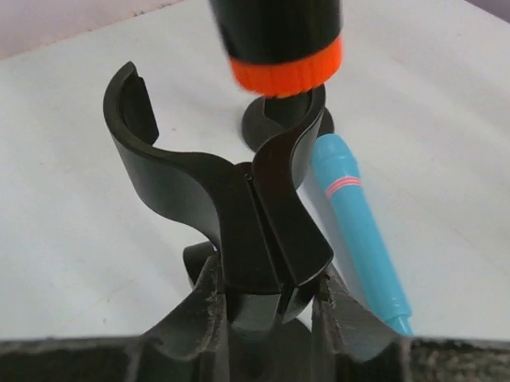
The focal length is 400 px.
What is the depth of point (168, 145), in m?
0.447
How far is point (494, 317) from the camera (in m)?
0.354
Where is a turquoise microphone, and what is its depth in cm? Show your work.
Location: (335, 167)
Opposite edges: (346, 242), (378, 230)
Size in the image = sqrt((378 - 346)^2 + (242 - 230)^2) = 34 px
Physical size ≈ 3.2 cm
Distance = focal length * physical size / size in the image = 400 * 3.2 / 34 = 37.6 cm
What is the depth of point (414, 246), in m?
0.391
